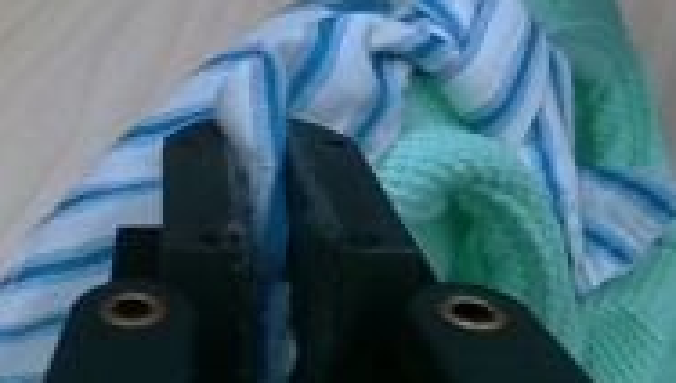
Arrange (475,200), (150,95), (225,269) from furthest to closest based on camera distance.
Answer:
(150,95), (475,200), (225,269)

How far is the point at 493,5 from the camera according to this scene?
141 millimetres

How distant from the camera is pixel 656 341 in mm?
215

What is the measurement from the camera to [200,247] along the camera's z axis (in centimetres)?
7.8

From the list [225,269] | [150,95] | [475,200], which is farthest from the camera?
[150,95]

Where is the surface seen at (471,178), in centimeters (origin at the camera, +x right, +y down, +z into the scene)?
(1.9, -0.2, 12.0)

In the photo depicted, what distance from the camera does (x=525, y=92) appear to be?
0.132m

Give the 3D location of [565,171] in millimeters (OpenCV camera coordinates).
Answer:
(37, -4, 139)

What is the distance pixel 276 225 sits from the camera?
9.8 cm

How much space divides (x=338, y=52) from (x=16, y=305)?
0.198 feet

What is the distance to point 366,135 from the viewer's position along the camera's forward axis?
0.114m

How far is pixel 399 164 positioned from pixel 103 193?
44 mm

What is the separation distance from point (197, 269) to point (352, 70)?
44mm

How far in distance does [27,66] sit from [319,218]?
0.664 feet

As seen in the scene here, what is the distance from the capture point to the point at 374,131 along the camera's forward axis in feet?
0.375

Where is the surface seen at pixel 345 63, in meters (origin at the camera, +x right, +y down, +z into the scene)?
(0.001, -0.018, 0.111)

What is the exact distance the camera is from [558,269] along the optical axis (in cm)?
13.1

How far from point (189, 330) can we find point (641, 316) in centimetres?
17.4

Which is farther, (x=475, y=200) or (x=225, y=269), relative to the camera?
(x=475, y=200)

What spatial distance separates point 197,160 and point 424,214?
1.48 inches

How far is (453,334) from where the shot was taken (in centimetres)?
7.0

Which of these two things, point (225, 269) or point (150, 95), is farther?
point (150, 95)
